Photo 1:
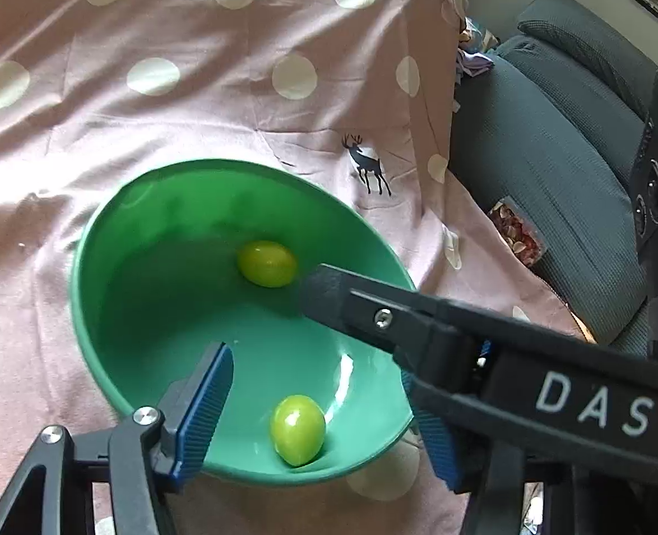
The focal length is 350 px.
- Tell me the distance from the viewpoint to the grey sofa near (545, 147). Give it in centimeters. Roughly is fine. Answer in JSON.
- {"result_cm": 57}
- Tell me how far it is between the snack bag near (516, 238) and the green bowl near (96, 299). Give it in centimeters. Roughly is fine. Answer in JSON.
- {"result_cm": 58}
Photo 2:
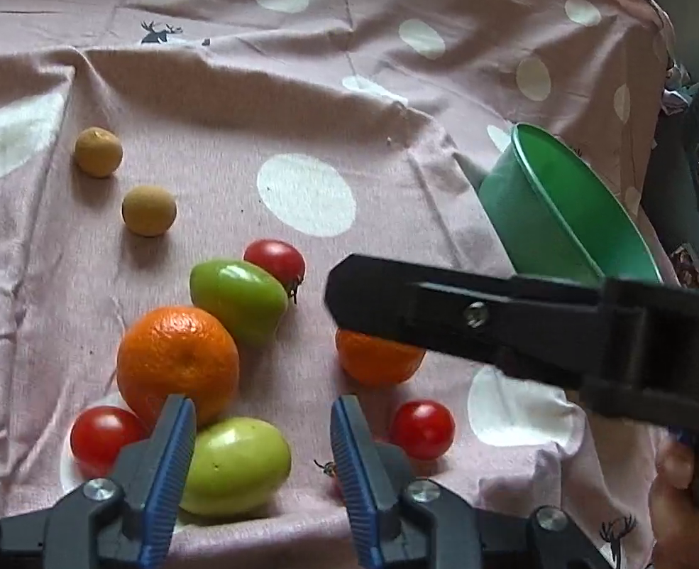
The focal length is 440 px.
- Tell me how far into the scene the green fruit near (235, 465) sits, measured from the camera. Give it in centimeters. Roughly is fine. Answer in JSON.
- {"result_cm": 13}
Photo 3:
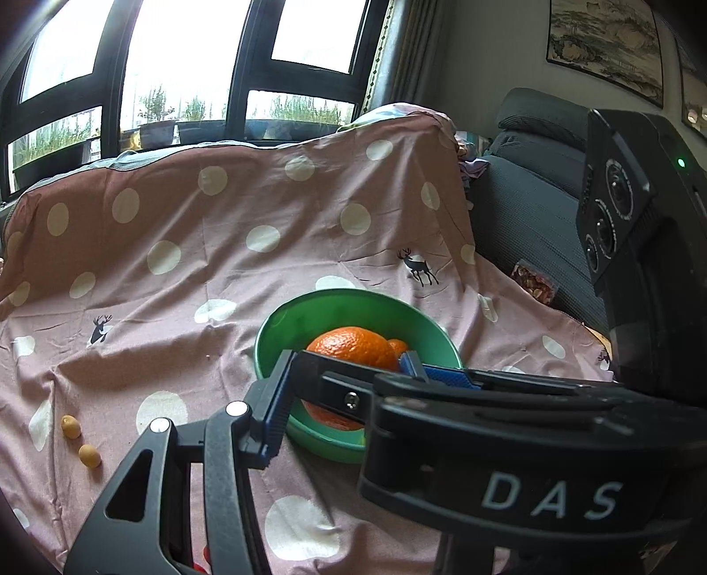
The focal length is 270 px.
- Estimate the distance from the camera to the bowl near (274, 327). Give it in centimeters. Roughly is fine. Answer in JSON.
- {"result_cm": 27}
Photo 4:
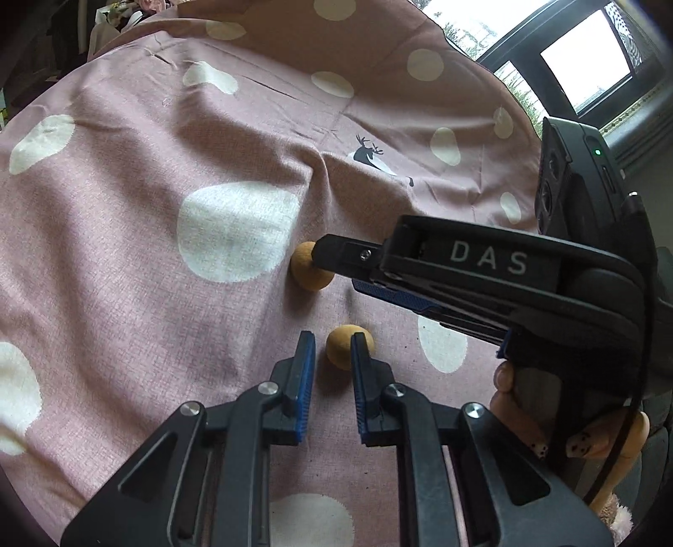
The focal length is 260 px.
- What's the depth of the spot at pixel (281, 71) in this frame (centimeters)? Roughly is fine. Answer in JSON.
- {"result_cm": 25}
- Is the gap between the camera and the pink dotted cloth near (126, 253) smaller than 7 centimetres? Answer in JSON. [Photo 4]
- {"result": false}
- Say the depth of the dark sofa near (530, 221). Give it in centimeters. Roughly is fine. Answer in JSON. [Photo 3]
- {"result_cm": 59}
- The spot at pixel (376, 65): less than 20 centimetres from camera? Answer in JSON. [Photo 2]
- {"result": false}
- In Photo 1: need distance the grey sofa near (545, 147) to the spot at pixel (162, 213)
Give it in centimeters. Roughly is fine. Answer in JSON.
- {"result_cm": 69}
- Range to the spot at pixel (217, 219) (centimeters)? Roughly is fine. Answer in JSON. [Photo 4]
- {"result_cm": 12}
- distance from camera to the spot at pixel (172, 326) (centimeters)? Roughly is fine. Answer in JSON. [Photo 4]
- {"result_cm": 9}
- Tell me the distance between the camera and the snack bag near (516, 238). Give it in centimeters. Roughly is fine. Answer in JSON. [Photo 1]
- {"result_cm": 52}
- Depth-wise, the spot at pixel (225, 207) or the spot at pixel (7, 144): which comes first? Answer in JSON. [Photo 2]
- {"result": "spot at pixel (7, 144)"}
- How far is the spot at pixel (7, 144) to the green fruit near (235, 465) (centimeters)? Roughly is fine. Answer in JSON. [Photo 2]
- {"result_cm": 18}
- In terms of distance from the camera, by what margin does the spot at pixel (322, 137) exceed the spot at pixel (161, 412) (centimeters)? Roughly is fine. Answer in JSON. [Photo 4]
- {"result_cm": 16}
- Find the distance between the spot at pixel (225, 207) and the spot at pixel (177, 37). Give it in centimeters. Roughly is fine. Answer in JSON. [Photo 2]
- {"result_cm": 20}
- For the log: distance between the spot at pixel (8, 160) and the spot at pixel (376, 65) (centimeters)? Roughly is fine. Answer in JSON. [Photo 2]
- {"result_cm": 38}
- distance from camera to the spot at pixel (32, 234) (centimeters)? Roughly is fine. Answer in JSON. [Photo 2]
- {"result_cm": 14}
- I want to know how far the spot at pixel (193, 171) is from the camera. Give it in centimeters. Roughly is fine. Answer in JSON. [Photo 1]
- {"result_cm": 21}
